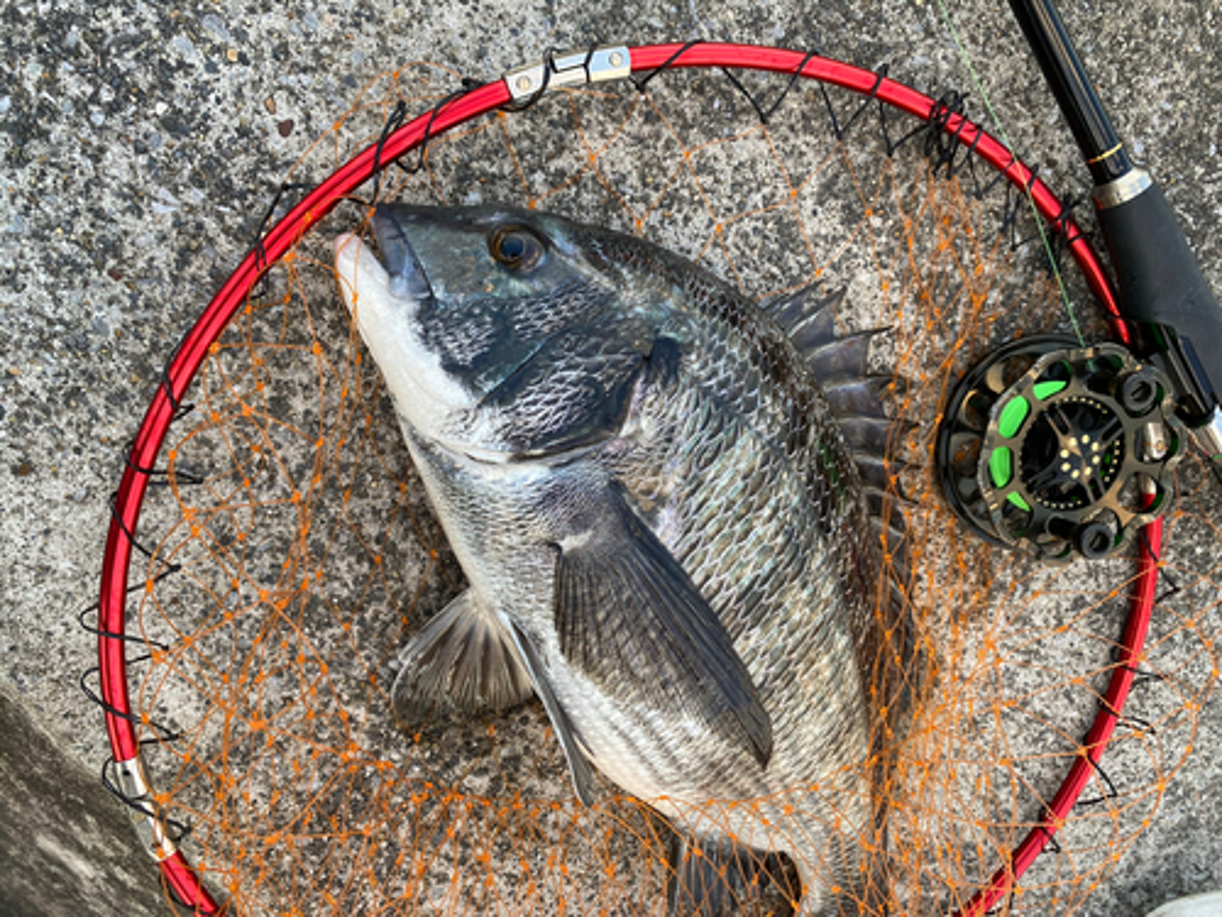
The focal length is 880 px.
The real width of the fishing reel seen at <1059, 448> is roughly 10.2 cm.
